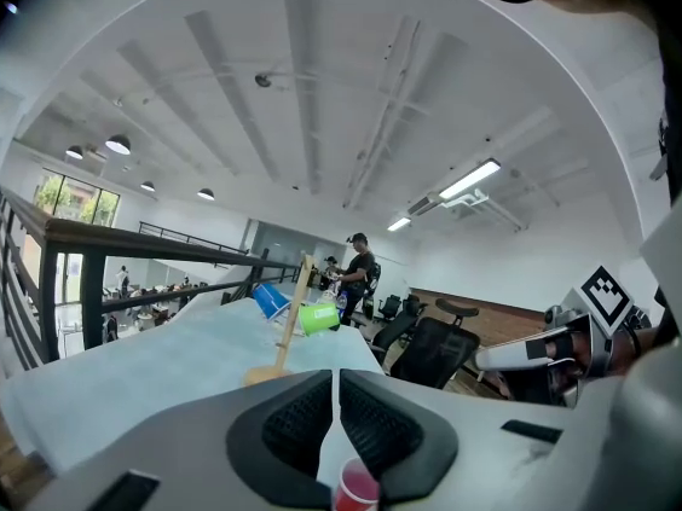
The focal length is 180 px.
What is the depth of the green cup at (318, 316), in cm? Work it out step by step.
Actual span ≈ 8.4 cm
Opposite edges: (299, 323), (336, 310)
Span in pixels = √((336 - 299)² + (323 - 310)²) = 39 px
Depth = focal length × actual span / span in pixels = 180 × 8.4 / 39 = 38.8 cm
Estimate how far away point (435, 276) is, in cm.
490.2
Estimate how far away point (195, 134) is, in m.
3.202
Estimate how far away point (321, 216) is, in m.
5.859
